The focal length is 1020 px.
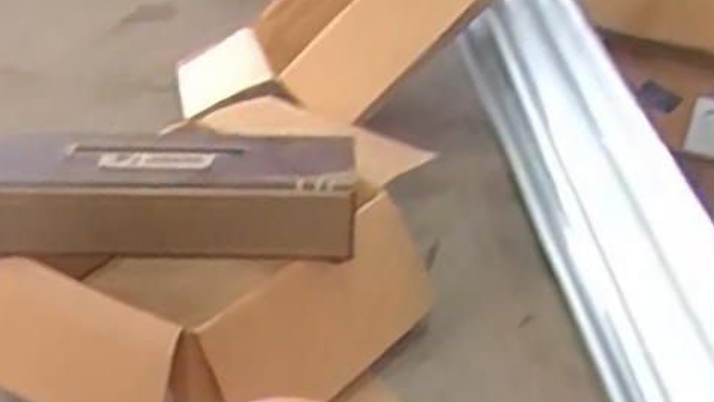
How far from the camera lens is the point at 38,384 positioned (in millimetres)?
979

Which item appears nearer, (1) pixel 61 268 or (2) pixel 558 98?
(1) pixel 61 268

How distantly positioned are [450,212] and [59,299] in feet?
1.92

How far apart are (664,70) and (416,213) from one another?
0.42 meters

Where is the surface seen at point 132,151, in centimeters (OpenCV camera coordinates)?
(-22.5, -4.9, 101.8)

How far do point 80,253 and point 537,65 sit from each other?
837 millimetres

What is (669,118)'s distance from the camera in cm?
152.2

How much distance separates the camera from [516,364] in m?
1.10

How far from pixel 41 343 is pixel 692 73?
0.99 metres

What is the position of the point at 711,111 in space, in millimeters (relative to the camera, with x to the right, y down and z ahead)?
(525, -133, 1518)

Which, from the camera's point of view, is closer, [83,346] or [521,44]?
[83,346]

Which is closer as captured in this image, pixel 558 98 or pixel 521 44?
pixel 558 98

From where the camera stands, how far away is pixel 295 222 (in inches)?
39.06

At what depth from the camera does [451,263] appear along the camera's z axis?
140.0 cm

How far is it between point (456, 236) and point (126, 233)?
1.738ft

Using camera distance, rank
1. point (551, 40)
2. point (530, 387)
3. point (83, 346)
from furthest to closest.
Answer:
point (551, 40)
point (530, 387)
point (83, 346)

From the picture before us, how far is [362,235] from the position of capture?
3.837 ft

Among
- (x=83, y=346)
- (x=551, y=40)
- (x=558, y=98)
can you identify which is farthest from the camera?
(x=551, y=40)

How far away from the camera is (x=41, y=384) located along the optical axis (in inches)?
38.51

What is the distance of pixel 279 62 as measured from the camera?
203.8 centimetres

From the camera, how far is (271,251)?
997mm

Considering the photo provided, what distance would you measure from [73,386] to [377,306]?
36.8cm

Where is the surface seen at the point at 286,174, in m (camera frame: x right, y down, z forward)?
(-0.068, -0.025, 0.980)
